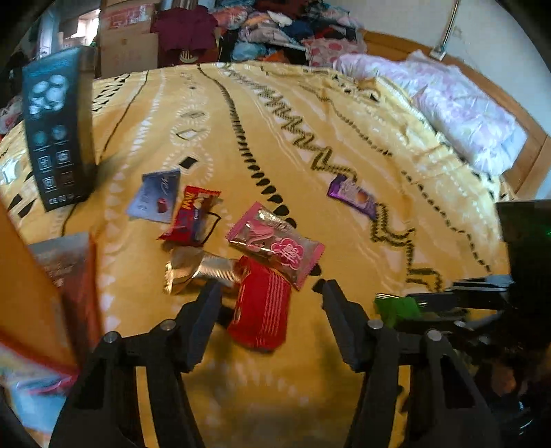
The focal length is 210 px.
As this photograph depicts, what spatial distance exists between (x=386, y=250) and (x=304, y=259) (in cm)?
11.1

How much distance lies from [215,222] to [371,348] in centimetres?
17.5

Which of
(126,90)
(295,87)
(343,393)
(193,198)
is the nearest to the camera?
(343,393)

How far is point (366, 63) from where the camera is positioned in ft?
2.003

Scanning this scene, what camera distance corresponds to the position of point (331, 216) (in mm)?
246

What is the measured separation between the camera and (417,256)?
226 millimetres

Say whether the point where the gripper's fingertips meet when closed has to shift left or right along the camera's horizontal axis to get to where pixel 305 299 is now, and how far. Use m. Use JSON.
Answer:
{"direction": "right", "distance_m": 0.027}

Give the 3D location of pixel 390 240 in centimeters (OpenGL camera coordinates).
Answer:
(14.4, -1.4, -23.6)

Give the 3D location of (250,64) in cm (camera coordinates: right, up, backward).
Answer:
(-13.4, 91.6, -90.8)

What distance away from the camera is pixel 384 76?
0.564m

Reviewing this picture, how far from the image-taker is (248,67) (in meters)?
0.852

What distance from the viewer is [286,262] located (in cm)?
17.9

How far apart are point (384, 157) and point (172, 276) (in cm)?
46.3

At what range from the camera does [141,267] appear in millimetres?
150

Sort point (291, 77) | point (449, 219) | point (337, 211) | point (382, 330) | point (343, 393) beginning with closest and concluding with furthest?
point (382, 330)
point (343, 393)
point (337, 211)
point (449, 219)
point (291, 77)

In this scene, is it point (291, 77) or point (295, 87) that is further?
point (291, 77)

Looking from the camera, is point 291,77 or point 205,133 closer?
point 205,133

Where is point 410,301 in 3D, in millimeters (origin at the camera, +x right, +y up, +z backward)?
(114, -60, -144)

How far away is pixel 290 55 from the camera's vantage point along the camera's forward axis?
105.7cm

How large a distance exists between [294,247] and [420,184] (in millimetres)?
351

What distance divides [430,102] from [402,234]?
593 millimetres

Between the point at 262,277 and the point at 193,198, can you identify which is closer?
the point at 262,277

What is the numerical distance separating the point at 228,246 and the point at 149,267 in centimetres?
7.4

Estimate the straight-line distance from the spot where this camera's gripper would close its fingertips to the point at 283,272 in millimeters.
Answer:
50

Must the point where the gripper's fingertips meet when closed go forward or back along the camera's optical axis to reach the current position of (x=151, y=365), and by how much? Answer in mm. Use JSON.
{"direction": "back", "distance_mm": 80}

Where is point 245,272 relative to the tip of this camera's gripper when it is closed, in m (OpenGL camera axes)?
(-0.022, 0.002, -0.026)

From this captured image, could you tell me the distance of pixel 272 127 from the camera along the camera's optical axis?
391mm
